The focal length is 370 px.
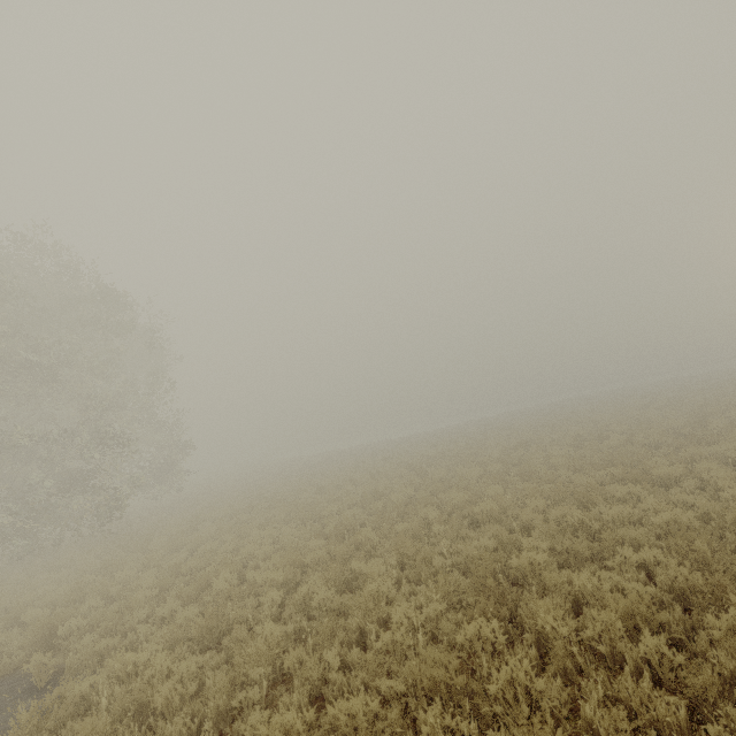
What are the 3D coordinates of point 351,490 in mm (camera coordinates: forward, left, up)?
(18547, 840, -6173)

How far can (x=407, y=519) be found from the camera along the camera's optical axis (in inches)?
462

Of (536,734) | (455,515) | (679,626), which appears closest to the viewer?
(536,734)

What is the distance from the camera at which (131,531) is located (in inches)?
813

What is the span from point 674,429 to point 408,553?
51.4ft

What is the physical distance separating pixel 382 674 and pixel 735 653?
13.5 ft

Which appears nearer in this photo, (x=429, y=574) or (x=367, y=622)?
(x=367, y=622)

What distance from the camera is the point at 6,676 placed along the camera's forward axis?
25.7 ft

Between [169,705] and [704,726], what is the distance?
20.3 feet

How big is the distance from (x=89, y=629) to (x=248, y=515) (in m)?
8.01

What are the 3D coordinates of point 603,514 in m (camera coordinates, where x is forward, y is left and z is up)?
(8.51, -5.44, -3.39)

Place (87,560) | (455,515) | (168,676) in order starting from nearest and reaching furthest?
(168,676), (455,515), (87,560)

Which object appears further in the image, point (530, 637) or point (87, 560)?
point (87, 560)

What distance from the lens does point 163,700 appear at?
5.01m

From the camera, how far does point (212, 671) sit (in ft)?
20.0

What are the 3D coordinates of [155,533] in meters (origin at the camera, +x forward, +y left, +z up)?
(17.72, 10.22, -7.95)

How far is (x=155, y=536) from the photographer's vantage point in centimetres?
1764

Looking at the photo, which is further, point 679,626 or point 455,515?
point 455,515

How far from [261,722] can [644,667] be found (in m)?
4.64

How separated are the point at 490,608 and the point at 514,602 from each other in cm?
89

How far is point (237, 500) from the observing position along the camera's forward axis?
2248 cm

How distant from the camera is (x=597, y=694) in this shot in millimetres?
4043
